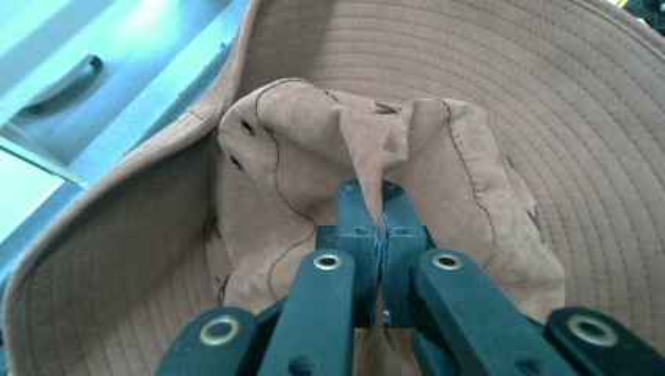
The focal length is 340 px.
Is it the spot at pixel (36, 191) or the spot at pixel (66, 132) that's closer to the camera? The spot at pixel (36, 191) is the nearer one.
dist the spot at pixel (36, 191) to the spot at pixel (44, 94) (metres)? Looks like 0.57m.
closer one? the spot at pixel (130, 102) / the spot at pixel (41, 69) Should be the spot at pixel (41, 69).
Not the pixel distance, the real one: how far is the spot at pixel (58, 122) from the spot at pixel (130, 102) (metres)? 0.36m
